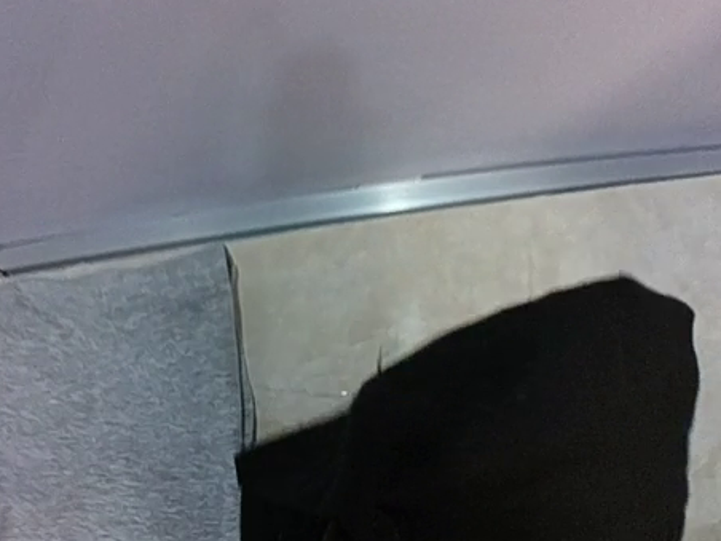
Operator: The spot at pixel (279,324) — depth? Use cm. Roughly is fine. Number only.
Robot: 33
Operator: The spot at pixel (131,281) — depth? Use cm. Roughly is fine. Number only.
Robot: 31
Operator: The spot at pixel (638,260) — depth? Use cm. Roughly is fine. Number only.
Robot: 33
